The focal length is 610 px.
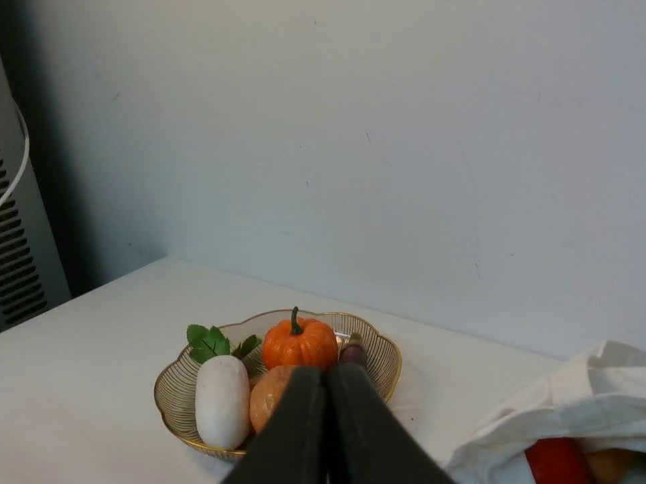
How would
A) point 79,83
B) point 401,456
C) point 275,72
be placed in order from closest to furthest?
1. point 401,456
2. point 275,72
3. point 79,83

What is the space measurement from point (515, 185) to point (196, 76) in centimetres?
45.7

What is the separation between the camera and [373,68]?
25.52 inches

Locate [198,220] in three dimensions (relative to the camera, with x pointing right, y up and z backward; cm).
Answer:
(-19.8, 3.5, -96.2)

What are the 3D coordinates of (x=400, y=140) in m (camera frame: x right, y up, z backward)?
(0.083, 0.110, -0.661)

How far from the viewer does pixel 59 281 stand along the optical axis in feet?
3.739

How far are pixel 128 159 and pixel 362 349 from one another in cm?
57.3

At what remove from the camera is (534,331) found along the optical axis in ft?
2.132

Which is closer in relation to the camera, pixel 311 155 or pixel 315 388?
pixel 315 388

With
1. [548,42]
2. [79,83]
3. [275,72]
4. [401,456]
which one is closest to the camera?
[401,456]

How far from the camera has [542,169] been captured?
0.575 m

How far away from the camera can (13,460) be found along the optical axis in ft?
1.943

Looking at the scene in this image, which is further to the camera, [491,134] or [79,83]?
[79,83]

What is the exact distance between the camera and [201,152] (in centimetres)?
88.9

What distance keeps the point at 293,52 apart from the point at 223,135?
18.4cm

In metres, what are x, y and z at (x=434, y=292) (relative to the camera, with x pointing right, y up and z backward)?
(0.130, -0.059, -0.718)

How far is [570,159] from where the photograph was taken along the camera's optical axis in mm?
555

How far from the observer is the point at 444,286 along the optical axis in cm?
70.5

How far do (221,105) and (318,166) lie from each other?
0.570 ft

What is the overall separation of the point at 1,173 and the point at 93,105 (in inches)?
7.81

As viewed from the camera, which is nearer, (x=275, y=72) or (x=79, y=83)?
(x=275, y=72)

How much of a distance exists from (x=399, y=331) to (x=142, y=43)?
1.790 feet

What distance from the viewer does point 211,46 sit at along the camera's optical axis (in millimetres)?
789
